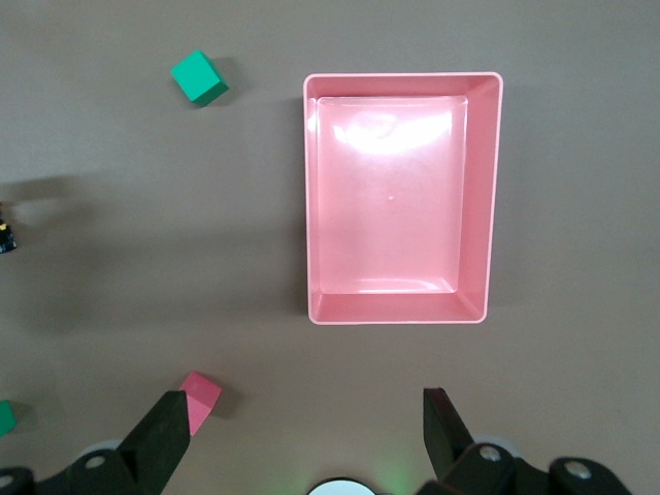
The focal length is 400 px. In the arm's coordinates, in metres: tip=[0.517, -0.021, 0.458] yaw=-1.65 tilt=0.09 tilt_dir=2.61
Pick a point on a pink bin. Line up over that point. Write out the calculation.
Pink bin: at (484, 206)
Spot straight below the gripper: (334, 229)
Gap right in the picture ≈ 0.202 m
Gap up in the picture ≈ 0.039 m
Picture right, in the arm's axes = (cos(yaw), sin(yaw)) = (cos(-1.65), sin(-1.65)) = (-0.079, -0.997)
Picture up, in the arm's axes = (-sin(yaw), cos(yaw)) = (0.997, -0.079)
Move = gap right · picture right + gap up · picture up = 0.202 · (-0.079, -0.997) + 0.039 · (0.997, -0.079) = (0.023, -0.204) m
Target = tip + move = (0.517, -0.021) + (0.023, -0.204) = (0.540, -0.225) m
Distance to move = √(0.023² + (-0.204)²) = 0.205 m
Lined up to begin with (within 0.02 m)? 0.205 ≥ 0.02, so no
